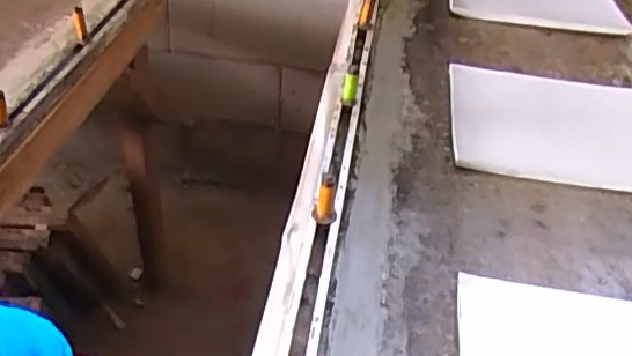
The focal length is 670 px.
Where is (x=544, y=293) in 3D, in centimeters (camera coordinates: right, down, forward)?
(19.3, 9.7, 55.8)

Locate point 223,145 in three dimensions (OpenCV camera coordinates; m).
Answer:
(-0.251, -0.090, 1.821)

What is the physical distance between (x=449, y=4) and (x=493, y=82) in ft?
0.771

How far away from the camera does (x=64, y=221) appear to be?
1.184m

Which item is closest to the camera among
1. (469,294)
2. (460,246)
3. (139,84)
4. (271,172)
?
(469,294)

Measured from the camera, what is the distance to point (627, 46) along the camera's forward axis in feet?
3.202

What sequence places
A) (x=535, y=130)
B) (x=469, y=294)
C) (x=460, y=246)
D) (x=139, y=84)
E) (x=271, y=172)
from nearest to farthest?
(x=469, y=294)
(x=460, y=246)
(x=535, y=130)
(x=139, y=84)
(x=271, y=172)

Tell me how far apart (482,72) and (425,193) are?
0.834 feet

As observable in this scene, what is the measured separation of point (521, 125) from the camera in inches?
30.39

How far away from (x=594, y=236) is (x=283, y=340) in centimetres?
33.1

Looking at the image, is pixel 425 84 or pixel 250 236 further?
pixel 250 236

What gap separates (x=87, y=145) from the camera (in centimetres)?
178.2

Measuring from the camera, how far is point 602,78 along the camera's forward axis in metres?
0.893

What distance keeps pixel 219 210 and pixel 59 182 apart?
0.441 metres

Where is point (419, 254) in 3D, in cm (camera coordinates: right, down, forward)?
(9.3, 6.9, 59.8)

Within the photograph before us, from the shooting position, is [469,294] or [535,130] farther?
[535,130]

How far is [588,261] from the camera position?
606 mm

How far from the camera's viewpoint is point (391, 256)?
1.946ft

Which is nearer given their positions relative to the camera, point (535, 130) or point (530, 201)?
point (530, 201)

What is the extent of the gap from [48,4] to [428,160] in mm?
689

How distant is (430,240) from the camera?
61.5 cm

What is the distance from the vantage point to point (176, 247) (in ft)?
6.516

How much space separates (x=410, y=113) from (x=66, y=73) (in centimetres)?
43.9
